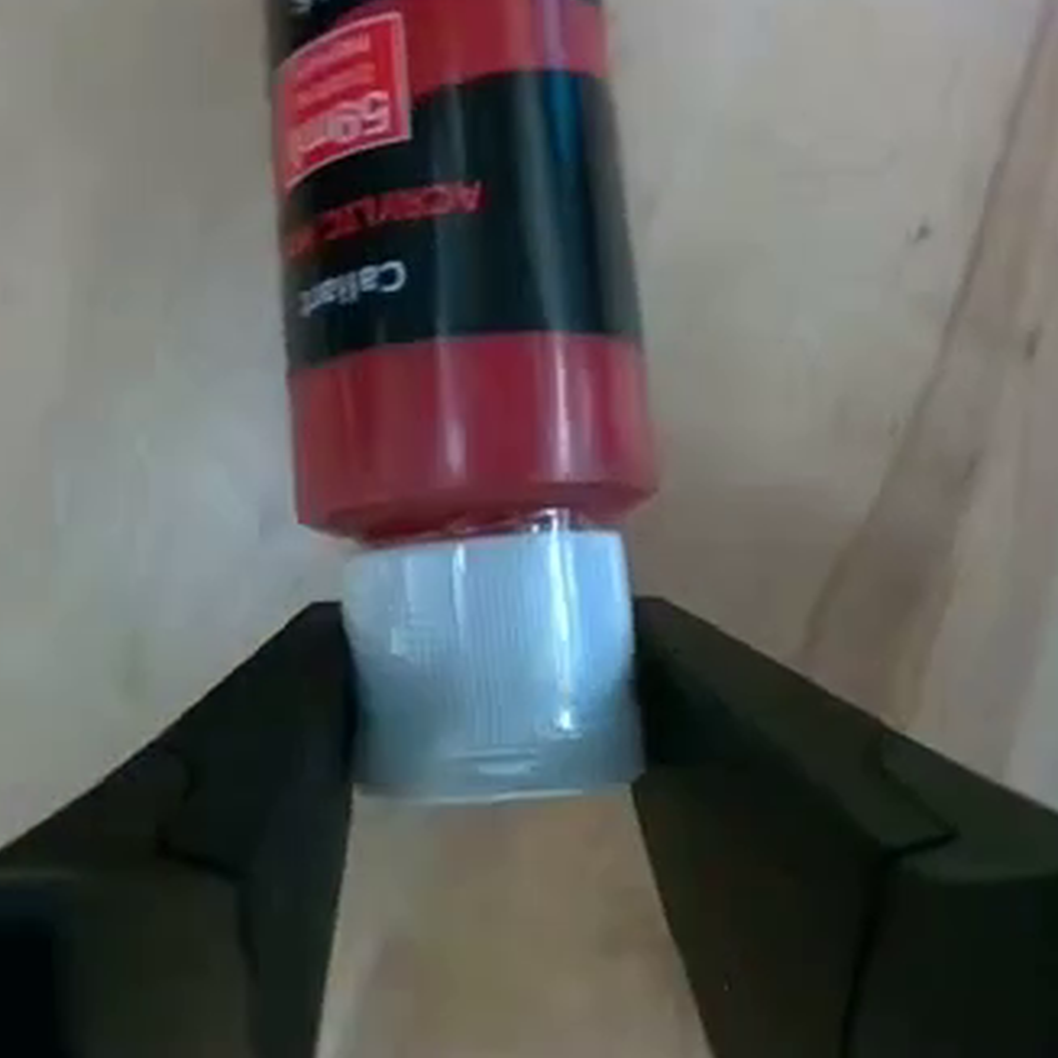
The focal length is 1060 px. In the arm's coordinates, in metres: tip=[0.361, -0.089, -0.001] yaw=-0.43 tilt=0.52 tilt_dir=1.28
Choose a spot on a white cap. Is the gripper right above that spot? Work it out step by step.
White cap: pixel (483, 616)
Going straight down, the gripper lands at: (509, 658)
Error right in the picture ≈ -0.003 m
Error up in the picture ≈ 0.004 m
Picture right, in the arm's axes = (cos(yaw), sin(yaw)) = (cos(-0.43), sin(-0.43)) = (0.909, -0.417)
Picture up, in the arm's axes = (-sin(yaw), cos(yaw)) = (0.417, 0.909)
Move = error right · picture right + error up · picture up = -0.003 · (0.909, -0.417) + 0.004 · (0.417, 0.909) = (-0.001, 0.005) m
Goal = tip + move = (0.361, -0.089) + (-0.001, 0.005) = (0.360, -0.084) m
Distance to move = √((-0.001)² + 0.005²) = 0.005 m
Lined up (within 0.02 m)? 0.005 < 0.02, so yes
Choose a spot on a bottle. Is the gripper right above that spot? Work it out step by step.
Bottle: pixel (473, 464)
Going straight down, the gripper lands at: (509, 658)
Error right in the picture ≈ -0.003 m
Error up in the picture ≈ 0.016 m
Picture right, in the arm's axes = (cos(yaw), sin(yaw)) = (cos(-0.43), sin(-0.43)) = (0.909, -0.417)
Picture up, in the arm's axes = (-sin(yaw), cos(yaw)) = (0.417, 0.909)
Move = error right · picture right + error up · picture up = -0.003 · (0.909, -0.417) + 0.016 · (0.417, 0.909) = (0.004, 0.016) m
Goal = tip + move = (0.361, -0.089) + (0.004, 0.016) = (0.365, -0.073) m
Distance to move = √(0.004² + 0.016²) = 0.016 m
Lined up (within 0.02 m)? 0.016 < 0.02, so yes
